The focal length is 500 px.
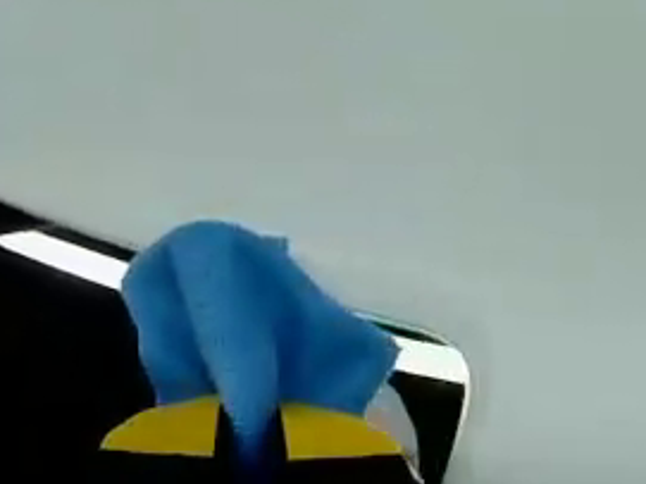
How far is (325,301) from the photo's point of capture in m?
0.13

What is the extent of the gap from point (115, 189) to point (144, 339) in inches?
2.59

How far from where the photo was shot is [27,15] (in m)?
0.20

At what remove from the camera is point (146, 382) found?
139 millimetres

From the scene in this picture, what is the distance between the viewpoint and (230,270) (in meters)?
0.12

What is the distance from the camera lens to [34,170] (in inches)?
6.70

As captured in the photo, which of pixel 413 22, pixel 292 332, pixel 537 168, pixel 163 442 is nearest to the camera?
pixel 163 442

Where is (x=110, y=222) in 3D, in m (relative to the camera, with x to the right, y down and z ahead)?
(-0.072, -0.006, 0.161)

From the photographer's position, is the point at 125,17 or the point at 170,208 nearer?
the point at 170,208

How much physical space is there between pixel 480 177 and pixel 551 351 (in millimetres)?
61

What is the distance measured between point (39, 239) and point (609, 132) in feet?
0.69

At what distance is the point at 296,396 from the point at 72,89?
0.506ft

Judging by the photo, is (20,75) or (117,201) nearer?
(117,201)

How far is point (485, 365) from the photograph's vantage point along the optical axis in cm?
14.1

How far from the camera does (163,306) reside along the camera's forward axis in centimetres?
12.3

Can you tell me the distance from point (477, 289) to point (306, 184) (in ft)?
0.21

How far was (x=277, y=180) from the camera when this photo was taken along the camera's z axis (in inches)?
6.45

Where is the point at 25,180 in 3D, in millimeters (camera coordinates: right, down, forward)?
(-114, -22, 169)

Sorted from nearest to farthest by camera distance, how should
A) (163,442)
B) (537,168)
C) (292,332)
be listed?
1. (163,442)
2. (292,332)
3. (537,168)

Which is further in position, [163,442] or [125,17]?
[125,17]

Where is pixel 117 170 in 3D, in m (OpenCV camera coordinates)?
(-0.073, -0.025, 0.168)

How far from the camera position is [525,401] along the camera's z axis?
13.7 cm

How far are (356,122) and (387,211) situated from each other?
34mm
